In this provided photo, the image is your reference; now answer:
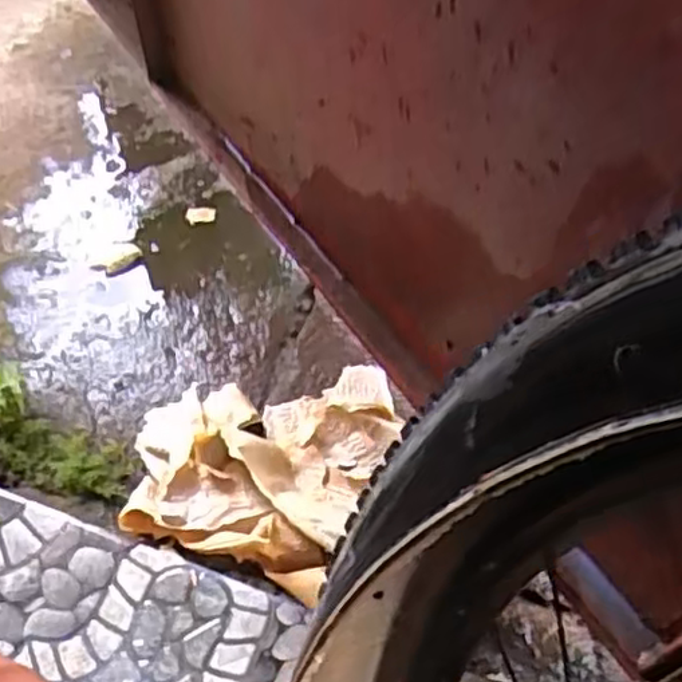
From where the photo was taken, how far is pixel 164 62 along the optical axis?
0.826m

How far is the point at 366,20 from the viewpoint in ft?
1.700

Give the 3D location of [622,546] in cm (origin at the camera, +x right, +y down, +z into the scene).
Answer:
(18.9, 13.9, 57.0)

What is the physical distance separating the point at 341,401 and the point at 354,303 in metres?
0.081

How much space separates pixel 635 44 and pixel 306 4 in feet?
0.916

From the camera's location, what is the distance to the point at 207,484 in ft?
2.159

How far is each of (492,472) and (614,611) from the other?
38.3cm

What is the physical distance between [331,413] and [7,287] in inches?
13.96

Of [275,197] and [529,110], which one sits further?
[275,197]

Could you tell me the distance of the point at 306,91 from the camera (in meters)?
0.636

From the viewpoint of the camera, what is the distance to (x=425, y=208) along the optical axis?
0.554m

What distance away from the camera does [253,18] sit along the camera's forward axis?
68.5cm

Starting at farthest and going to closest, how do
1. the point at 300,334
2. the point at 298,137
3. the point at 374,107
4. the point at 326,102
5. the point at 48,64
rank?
1. the point at 48,64
2. the point at 300,334
3. the point at 298,137
4. the point at 326,102
5. the point at 374,107

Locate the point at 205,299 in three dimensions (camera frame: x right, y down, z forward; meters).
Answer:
(-0.130, -0.038, 0.807)

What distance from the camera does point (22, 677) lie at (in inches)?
14.05

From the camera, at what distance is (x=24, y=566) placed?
612 millimetres

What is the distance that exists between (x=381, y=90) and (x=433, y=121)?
0.167ft

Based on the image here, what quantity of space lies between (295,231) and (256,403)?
0.509 ft

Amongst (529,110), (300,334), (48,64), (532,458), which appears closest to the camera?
(532,458)

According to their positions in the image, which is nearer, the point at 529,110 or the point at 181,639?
the point at 529,110

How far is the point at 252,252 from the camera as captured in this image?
0.828 metres

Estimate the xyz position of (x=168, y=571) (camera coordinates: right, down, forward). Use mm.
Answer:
(-131, 175, 611)
